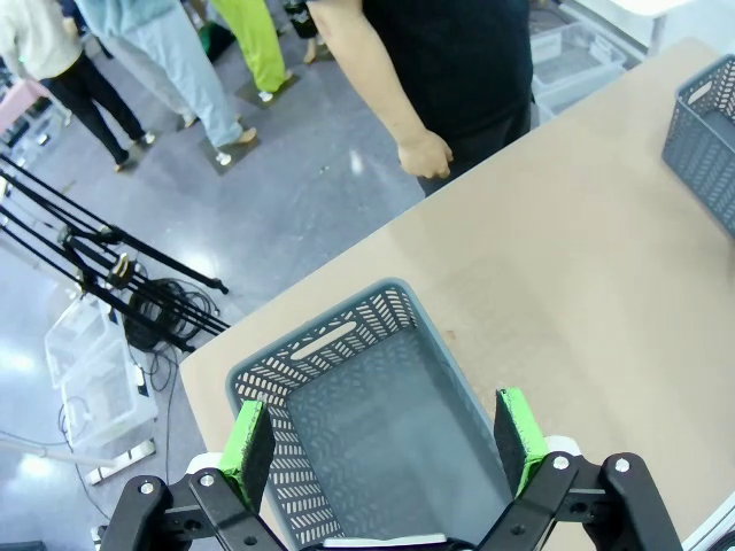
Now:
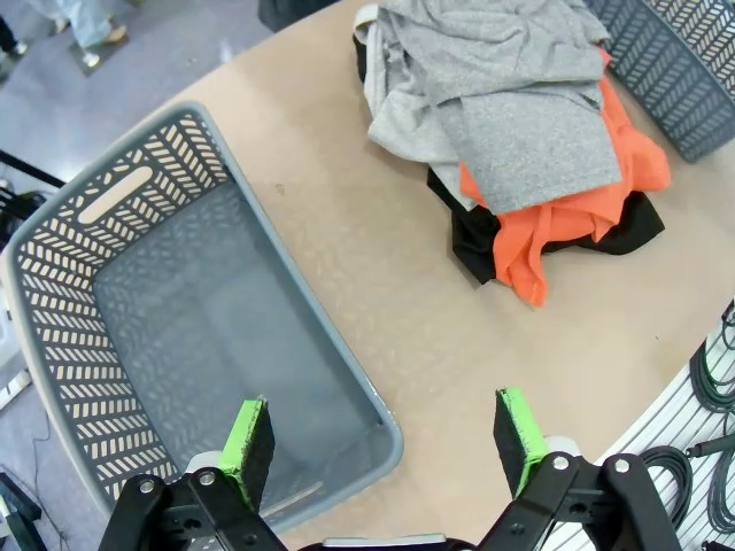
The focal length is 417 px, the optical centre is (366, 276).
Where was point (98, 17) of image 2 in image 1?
[229, 119]
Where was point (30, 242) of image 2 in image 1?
[246, 373]
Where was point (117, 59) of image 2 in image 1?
[250, 160]
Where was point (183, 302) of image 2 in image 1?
[371, 423]
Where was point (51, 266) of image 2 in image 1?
[258, 390]
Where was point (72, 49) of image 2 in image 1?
[203, 146]
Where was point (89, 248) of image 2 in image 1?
[291, 376]
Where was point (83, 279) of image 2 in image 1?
[280, 398]
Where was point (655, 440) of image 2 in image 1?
out of view
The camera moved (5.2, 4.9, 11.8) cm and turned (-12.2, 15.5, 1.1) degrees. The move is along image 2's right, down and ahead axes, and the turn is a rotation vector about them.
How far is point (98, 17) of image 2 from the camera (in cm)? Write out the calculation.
Same point in image 1: (229, 119)
Lens distortion: too large to triangulate
Estimated depth ~ 133.9 cm
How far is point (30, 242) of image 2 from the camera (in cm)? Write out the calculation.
Same point in image 1: (246, 373)
Lens distortion: too large to triangulate
Estimated depth ~ 28.2 cm
